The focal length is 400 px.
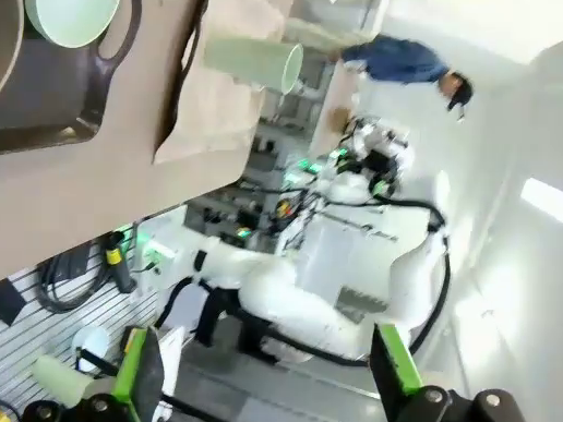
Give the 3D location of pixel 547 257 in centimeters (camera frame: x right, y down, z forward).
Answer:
(196.2, 33.7, 245.6)

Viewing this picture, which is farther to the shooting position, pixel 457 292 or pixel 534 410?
pixel 457 292

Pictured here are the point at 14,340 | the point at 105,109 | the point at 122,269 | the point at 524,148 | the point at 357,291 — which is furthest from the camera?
the point at 357,291

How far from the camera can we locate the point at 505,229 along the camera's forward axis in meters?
3.337

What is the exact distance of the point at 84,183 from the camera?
497 millimetres

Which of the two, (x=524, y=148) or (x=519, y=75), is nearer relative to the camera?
(x=524, y=148)

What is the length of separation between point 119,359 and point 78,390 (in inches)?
16.22

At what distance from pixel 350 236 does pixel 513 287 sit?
144.0cm

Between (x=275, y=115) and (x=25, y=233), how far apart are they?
411.4 cm

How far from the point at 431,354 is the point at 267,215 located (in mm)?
2774

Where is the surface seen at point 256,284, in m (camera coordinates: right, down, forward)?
(-0.059, 0.173, 0.926)

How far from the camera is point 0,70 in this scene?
16.8 cm

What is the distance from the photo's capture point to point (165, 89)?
23.92 inches

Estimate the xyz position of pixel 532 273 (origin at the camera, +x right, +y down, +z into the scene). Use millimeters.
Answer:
(1920, 467, 2579)

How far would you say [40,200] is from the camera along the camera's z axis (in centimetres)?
42.1

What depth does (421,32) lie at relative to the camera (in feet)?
13.046

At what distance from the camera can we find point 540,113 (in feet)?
11.025

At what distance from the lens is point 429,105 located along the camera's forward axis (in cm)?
464.8

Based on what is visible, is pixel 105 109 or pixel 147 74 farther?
pixel 147 74

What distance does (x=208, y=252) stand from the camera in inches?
38.86

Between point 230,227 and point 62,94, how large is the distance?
3.040 meters

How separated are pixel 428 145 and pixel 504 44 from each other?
1680 millimetres

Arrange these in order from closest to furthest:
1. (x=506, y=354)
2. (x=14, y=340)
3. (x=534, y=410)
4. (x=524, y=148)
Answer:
(x=14, y=340), (x=534, y=410), (x=506, y=354), (x=524, y=148)
